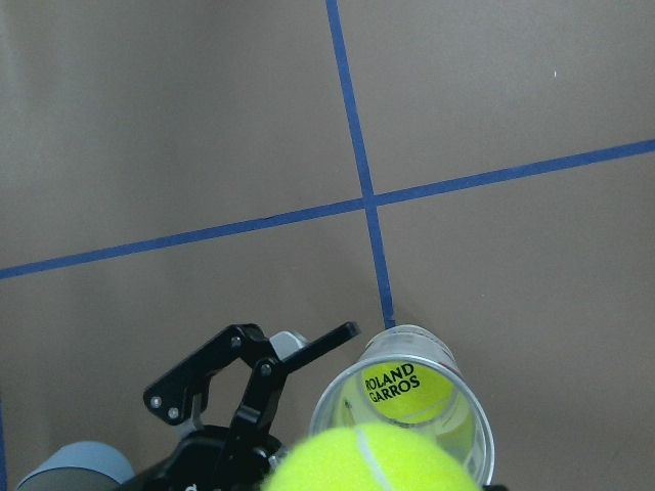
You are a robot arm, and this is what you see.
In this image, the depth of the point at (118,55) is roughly 47.6 cm.
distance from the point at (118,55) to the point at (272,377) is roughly 40.4 cm
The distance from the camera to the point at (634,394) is 37.2 cm.
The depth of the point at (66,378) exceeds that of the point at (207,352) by 23.9 cm.
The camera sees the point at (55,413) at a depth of 46.4 cm.
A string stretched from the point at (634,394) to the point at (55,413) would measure 51.8 cm.
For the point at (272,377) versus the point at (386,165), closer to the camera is the point at (272,377).
